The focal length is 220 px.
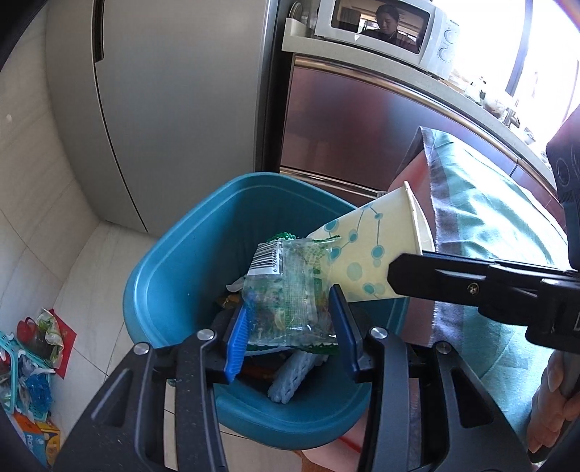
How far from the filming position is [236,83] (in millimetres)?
377

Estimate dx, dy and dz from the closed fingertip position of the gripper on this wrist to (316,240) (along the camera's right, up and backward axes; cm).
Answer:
(1.5, 3.1, -0.2)

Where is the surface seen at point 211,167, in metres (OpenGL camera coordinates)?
(-0.218, 0.179, -0.563)

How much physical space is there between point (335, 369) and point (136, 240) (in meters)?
1.072

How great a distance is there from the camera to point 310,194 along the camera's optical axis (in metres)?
0.217

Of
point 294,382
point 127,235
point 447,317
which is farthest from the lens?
point 127,235

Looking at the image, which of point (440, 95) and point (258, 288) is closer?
point (258, 288)

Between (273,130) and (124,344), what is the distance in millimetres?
947

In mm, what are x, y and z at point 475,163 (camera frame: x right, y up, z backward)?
(277, 106, -238)

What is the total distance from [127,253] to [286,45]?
1.050 m

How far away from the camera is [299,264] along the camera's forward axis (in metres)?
0.121

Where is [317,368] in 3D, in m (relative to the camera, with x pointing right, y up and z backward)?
(0.030, -0.161, -0.232)

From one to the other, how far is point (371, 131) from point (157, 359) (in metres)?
0.584

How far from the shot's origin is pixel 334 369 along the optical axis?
0.200 meters

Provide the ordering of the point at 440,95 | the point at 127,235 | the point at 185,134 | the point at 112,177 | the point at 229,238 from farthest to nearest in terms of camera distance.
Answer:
the point at 127,235, the point at 112,177, the point at 185,134, the point at 440,95, the point at 229,238

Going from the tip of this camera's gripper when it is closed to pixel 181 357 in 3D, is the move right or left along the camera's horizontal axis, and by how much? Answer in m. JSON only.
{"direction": "left", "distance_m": 0.039}

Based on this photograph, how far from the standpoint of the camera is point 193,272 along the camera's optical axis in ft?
0.669

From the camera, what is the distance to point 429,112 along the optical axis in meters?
0.407

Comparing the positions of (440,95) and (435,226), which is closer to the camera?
(435,226)

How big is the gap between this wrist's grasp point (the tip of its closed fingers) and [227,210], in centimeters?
11.9

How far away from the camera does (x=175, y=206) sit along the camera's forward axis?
718mm

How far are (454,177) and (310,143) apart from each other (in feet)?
1.413

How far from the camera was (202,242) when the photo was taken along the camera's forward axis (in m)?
0.199

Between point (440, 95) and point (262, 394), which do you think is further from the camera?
point (440, 95)

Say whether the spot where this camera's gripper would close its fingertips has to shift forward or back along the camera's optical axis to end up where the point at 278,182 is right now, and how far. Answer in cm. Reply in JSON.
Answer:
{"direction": "forward", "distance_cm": 9.1}

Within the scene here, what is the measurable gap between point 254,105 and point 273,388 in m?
0.491

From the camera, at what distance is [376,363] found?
0.066 meters
